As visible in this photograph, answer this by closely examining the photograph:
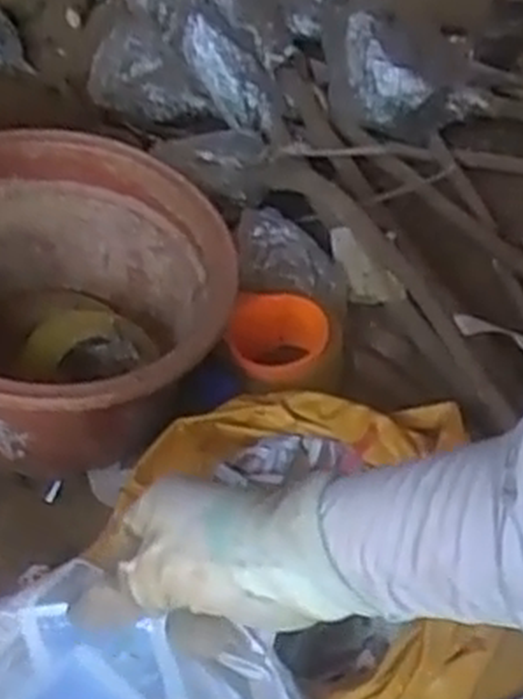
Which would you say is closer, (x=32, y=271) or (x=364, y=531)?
(x=364, y=531)

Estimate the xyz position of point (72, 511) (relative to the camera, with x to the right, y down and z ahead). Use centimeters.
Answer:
(-14.7, 12.6, 79.2)

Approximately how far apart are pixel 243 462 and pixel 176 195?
0.710 feet

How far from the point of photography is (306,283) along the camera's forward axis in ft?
2.92

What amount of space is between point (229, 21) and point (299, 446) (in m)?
0.54

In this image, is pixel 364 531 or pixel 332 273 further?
pixel 332 273

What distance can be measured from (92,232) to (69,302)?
0.06m

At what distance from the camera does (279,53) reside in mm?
1083

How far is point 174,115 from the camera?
1130mm

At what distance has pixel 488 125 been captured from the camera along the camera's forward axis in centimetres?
102.5

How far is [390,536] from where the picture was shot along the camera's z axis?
37.4cm

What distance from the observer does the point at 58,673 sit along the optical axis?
18.28 inches

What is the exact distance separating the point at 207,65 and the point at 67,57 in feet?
0.98

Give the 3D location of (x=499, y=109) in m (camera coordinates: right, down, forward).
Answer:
(0.227, -0.226, 1.020)

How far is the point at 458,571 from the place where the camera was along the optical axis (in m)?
0.36

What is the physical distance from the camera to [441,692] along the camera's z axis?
1.846ft

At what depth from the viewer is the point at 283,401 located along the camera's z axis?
0.73 m

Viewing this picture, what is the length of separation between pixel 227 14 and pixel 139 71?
10.9cm

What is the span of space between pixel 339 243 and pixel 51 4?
0.63 m

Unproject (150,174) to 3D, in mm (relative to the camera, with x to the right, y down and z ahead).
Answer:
(-86, -133, 817)
